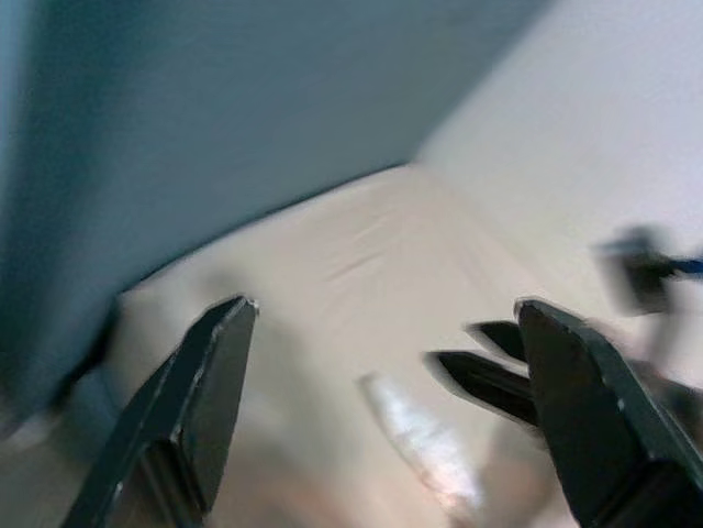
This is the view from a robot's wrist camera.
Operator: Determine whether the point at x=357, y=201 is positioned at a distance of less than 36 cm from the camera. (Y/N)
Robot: N.
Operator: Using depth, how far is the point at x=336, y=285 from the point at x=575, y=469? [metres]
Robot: The point at x=336, y=285 and the point at x=575, y=469 are 0.579 m apart.
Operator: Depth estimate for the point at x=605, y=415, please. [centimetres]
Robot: Along the camera's viewing axis, the point at x=605, y=415 is 7.6 cm out.
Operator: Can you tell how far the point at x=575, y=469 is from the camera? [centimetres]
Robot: In camera coordinates, the point at x=575, y=469 has a depth of 8.3 cm.
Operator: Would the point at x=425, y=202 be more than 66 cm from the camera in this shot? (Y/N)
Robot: Y.
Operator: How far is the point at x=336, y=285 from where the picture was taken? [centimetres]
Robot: The camera sees the point at x=336, y=285 at a depth of 65.8 cm.
